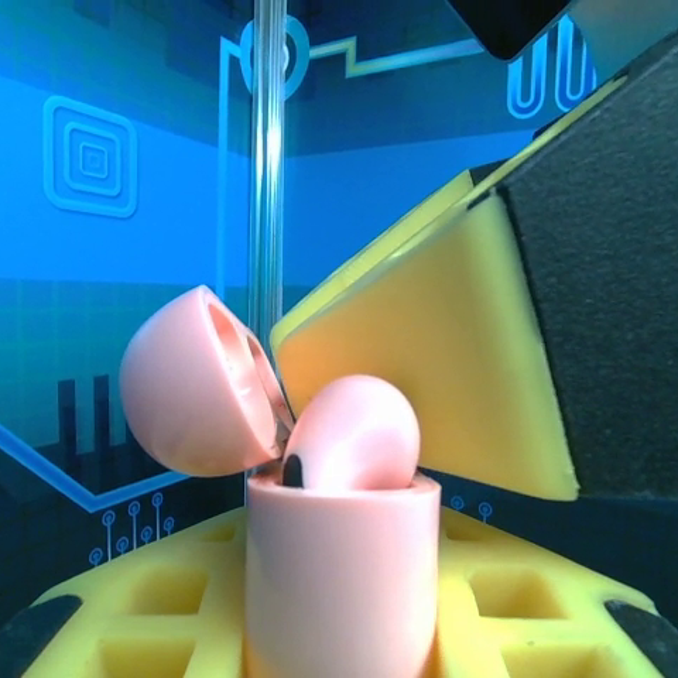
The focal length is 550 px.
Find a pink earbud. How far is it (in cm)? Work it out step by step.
Pixel: (355, 437)
Edge pixels: (291, 433), (418, 433)
Size in the image = 418 − 291 = 127 px
Actual size ≈ 1.5 cm
Distance = focal length × actual size ÷ size in the image = 550 × 1.5 ÷ 127 = 6.5 cm
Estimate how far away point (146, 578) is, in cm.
6.8
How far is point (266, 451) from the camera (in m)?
0.080
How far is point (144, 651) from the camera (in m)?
0.056
